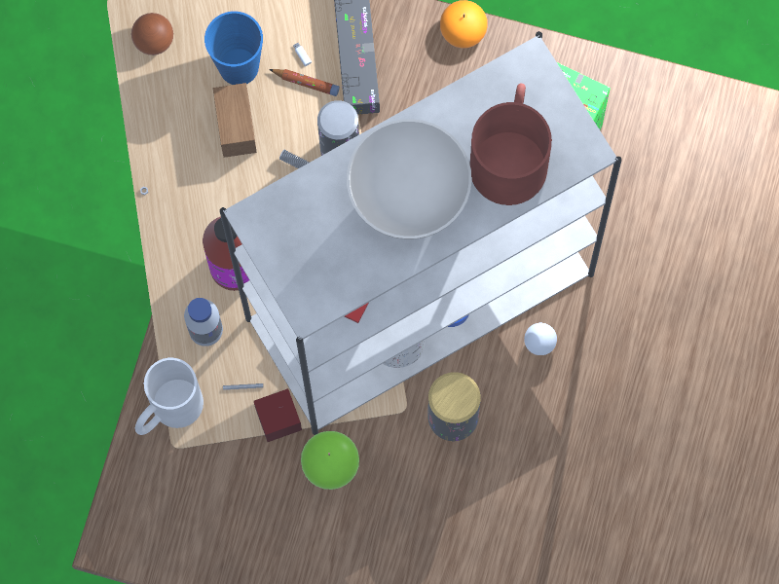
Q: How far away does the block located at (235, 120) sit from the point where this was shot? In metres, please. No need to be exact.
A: 3.6
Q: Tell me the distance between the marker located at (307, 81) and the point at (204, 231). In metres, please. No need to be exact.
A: 0.3
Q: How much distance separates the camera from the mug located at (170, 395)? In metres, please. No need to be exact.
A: 3.6
